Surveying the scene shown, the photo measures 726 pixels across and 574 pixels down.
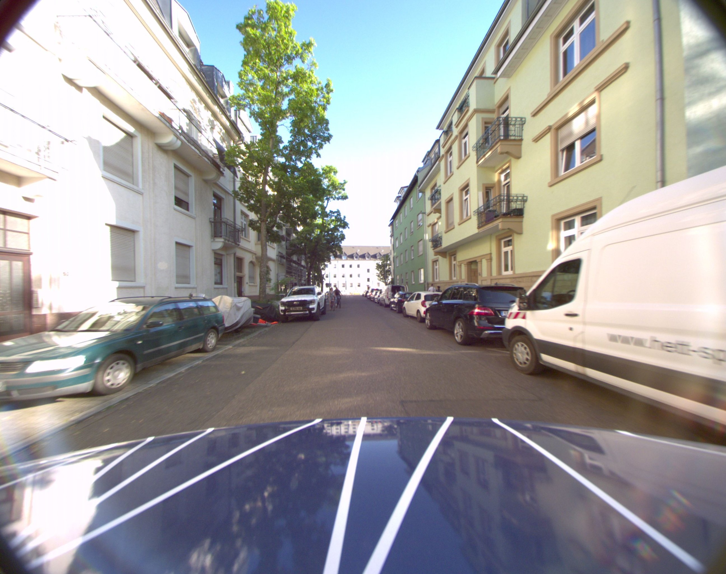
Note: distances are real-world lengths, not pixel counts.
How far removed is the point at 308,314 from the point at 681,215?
11.6 metres

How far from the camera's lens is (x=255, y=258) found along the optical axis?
2012 centimetres

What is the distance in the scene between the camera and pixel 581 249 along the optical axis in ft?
11.7

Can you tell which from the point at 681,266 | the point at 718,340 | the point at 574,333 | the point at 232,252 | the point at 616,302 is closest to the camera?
the point at 718,340

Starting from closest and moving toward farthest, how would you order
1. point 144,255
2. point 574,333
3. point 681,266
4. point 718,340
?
point 718,340 < point 681,266 < point 574,333 < point 144,255

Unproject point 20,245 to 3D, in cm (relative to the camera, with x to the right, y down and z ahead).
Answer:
(-818, -106, 607)

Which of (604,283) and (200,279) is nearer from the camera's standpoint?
(604,283)

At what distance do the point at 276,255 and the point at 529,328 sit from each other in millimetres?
21505

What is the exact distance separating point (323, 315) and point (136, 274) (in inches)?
365

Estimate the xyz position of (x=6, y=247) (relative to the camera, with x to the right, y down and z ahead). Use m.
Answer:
(-8.13, -0.97, 5.79)

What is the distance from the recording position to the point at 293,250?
84.3 ft

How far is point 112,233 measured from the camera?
8.33 m

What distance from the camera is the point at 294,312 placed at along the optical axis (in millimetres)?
12239

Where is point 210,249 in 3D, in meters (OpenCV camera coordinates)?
(-8.18, -2.16, 13.55)

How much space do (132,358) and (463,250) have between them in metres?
16.5

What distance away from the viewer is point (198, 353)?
632cm

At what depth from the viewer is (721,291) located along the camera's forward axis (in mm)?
2141

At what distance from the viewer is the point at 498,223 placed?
11138mm

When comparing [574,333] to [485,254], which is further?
[485,254]

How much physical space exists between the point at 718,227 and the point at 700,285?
50 cm

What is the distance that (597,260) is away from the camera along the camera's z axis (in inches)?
129

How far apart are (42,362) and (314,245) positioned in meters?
29.0
